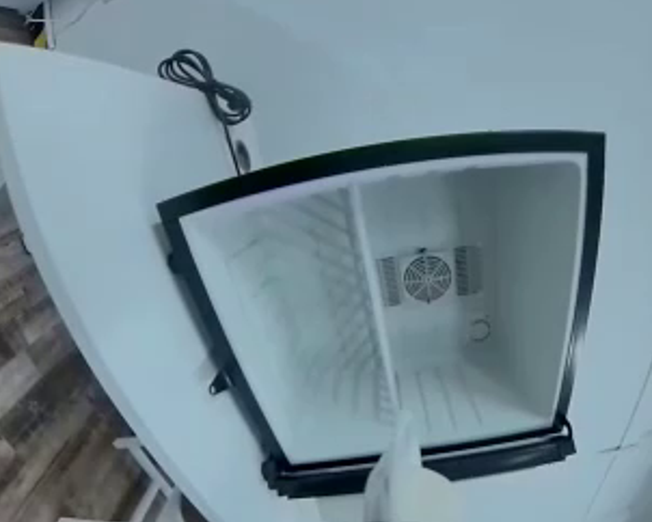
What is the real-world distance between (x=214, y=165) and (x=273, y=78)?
23.5 centimetres

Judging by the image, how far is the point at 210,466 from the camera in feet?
1.076

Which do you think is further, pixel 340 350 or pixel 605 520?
pixel 605 520

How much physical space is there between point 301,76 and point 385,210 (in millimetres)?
340

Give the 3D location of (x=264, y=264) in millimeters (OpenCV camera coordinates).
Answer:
(-94, 3, 518)

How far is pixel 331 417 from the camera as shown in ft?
1.633

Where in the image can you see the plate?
(394, 479)

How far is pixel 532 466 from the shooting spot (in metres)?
0.337

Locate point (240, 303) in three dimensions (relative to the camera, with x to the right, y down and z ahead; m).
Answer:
(-0.106, 0.049, 0.410)

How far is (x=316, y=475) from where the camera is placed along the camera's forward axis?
0.414m

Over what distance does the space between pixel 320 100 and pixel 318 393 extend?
56.4 cm

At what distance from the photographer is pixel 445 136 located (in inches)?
11.48

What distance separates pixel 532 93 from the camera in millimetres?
678

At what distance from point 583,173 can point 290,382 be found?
1.597 feet

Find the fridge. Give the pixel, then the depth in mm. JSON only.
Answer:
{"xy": [400, 300], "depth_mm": 559}

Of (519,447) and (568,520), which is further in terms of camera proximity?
(568,520)

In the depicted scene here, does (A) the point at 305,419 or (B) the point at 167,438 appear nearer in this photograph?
(B) the point at 167,438

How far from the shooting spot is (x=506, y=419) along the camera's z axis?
39.1cm

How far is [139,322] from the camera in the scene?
31.0 centimetres
